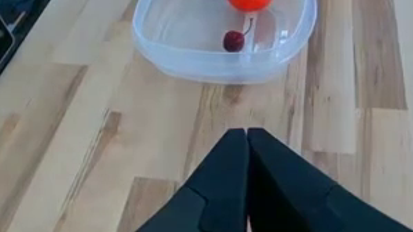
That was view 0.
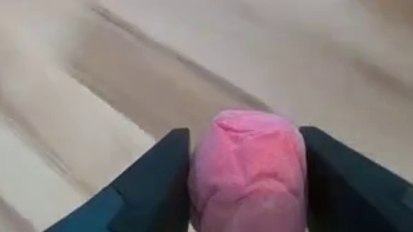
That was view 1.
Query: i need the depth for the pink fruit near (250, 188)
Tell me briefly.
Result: Somewhere near 0.089 m.
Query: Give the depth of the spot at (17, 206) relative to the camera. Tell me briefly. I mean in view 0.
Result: I'd estimate 0.376 m.
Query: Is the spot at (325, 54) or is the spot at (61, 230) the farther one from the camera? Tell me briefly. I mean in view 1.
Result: It's the spot at (325, 54).
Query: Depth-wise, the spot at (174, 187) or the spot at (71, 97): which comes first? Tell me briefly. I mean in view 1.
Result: It looks like the spot at (174, 187) is nearer.
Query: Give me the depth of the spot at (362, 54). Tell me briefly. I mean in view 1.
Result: Maybe 0.177 m.
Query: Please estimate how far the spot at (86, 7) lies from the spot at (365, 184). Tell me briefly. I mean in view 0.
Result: Estimated: 0.372 m.
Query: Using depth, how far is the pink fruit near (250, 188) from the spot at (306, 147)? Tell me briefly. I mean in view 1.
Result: My estimate is 0.016 m.
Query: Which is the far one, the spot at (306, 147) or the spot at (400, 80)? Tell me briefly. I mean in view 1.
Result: I'd go with the spot at (400, 80).
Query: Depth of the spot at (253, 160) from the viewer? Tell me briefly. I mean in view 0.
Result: Looks like 0.088 m.
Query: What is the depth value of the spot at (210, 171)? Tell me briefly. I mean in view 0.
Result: The spot at (210, 171) sits about 0.081 m away.
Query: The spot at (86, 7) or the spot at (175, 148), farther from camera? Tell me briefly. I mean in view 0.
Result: Looks like the spot at (86, 7).
